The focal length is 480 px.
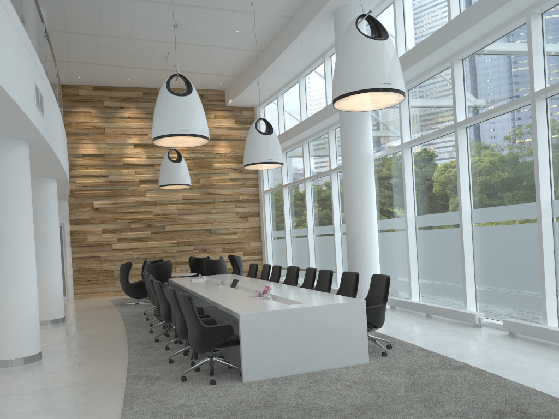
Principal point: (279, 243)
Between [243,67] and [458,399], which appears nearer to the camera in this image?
[458,399]

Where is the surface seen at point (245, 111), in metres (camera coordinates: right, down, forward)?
(-1.16, -4.56, 16.71)

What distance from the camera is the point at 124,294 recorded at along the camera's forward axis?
50.8ft

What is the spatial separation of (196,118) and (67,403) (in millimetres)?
4290

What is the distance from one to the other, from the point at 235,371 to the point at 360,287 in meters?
4.83

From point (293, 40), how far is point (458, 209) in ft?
19.9

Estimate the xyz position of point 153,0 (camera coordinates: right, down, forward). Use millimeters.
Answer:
(-2668, -5128, 10221)

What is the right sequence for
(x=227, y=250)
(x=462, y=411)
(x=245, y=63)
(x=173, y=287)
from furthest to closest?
(x=227, y=250) > (x=245, y=63) > (x=173, y=287) > (x=462, y=411)

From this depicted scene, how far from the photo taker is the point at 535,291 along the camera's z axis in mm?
6609

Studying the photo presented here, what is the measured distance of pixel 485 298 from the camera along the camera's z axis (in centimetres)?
759

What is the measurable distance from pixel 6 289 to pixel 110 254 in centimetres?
907

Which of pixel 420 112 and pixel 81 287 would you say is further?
pixel 81 287

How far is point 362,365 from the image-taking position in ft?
18.1

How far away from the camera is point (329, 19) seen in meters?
10.4

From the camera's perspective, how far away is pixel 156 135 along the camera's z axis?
23.5 feet

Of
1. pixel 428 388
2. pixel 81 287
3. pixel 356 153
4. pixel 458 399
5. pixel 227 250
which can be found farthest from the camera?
pixel 227 250

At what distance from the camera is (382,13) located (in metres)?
9.97

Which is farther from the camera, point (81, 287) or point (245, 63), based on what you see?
point (81, 287)

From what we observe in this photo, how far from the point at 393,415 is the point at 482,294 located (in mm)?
4374

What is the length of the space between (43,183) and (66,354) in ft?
15.1

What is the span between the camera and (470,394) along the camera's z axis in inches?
170

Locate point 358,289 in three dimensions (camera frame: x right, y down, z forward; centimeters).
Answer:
(162, 94, 985)

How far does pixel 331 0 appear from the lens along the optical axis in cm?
956
